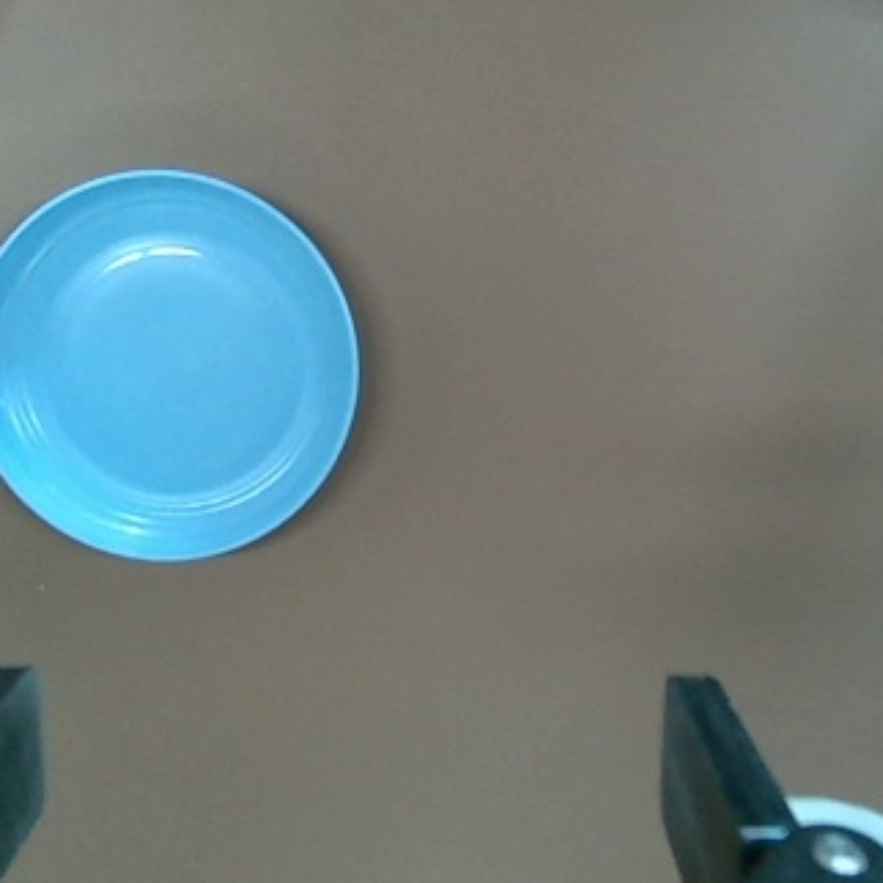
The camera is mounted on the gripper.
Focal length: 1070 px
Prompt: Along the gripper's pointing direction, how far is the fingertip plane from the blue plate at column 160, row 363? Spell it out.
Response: three hundred eighty-eight millimetres

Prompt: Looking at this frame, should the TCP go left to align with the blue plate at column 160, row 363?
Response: yes

